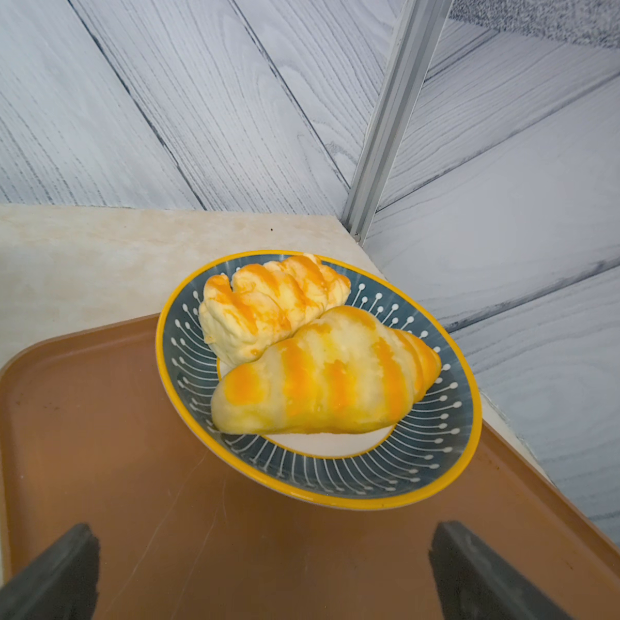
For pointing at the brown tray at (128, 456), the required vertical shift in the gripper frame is down.
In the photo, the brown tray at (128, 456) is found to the left of the gripper.
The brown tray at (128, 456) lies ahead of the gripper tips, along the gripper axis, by 7.2 centimetres.
